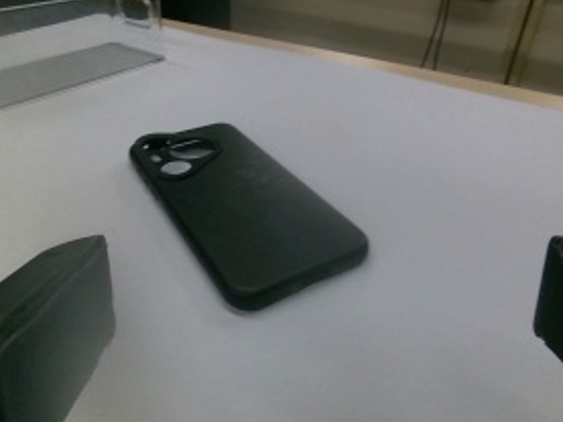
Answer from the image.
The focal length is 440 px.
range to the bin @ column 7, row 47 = 0.35m.
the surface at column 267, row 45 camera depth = 0.58m.
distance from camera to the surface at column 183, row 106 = 0.38m.
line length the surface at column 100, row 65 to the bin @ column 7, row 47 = 0.09m.
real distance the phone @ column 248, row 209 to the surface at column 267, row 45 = 0.41m.
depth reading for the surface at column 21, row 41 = 0.35m.
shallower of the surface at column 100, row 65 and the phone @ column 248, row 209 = The phone @ column 248, row 209.
